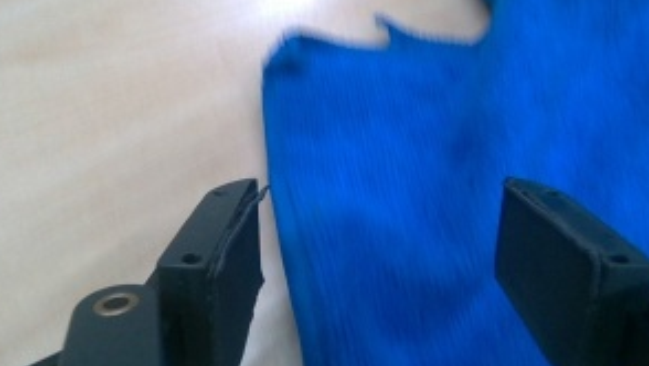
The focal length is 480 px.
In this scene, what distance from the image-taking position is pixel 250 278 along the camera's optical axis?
9.3 cm

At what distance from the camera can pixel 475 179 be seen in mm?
151

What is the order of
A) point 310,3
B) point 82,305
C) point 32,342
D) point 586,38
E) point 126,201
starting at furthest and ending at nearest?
point 310,3 → point 586,38 → point 126,201 → point 32,342 → point 82,305

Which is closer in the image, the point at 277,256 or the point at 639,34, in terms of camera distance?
the point at 277,256

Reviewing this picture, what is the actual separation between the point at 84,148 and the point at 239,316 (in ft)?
0.352

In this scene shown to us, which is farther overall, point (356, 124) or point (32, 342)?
point (356, 124)

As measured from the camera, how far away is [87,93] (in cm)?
17.5

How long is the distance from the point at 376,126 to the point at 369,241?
1.74 inches

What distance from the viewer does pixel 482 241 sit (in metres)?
0.138

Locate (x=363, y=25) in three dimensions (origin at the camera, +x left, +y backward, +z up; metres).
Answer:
(-0.016, -0.197, 0.065)

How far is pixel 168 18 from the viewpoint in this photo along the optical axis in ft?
0.645

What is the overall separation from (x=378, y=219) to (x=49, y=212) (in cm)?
10.2

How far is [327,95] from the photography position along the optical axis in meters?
0.170

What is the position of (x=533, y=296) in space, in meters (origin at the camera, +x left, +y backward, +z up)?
(-0.038, -0.087, -0.021)

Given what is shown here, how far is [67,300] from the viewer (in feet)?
0.441

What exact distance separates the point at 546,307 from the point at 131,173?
0.129 metres

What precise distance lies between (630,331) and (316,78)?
13.0 cm

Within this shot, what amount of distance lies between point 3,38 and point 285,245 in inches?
5.71

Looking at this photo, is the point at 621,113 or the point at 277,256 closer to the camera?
the point at 277,256

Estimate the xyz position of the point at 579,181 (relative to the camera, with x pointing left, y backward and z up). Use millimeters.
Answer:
(-83, -154, 0)

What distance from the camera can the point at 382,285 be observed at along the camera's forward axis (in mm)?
136

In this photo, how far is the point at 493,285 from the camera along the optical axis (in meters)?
0.129

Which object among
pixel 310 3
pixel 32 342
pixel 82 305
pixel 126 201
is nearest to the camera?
pixel 82 305
